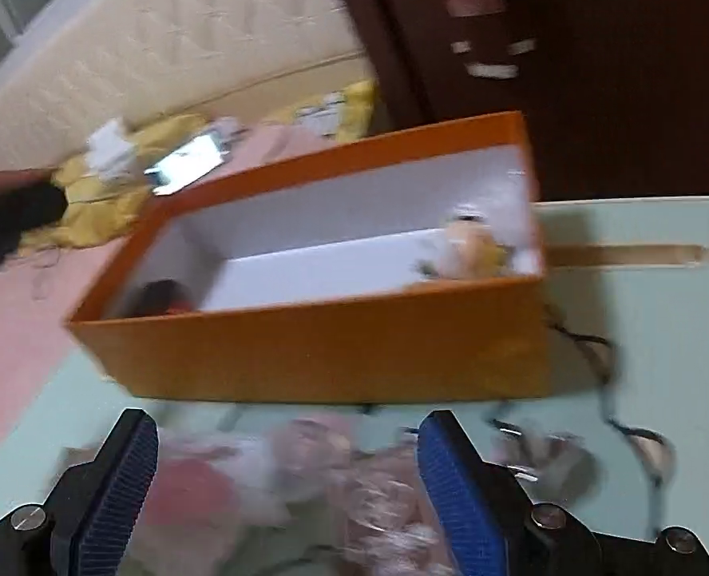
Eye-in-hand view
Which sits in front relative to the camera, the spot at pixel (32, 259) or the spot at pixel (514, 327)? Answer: The spot at pixel (514, 327)
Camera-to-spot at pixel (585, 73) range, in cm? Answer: 62.8 cm
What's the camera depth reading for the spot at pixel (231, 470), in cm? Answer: 19.9 cm
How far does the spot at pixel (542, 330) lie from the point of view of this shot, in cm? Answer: 16.0 cm
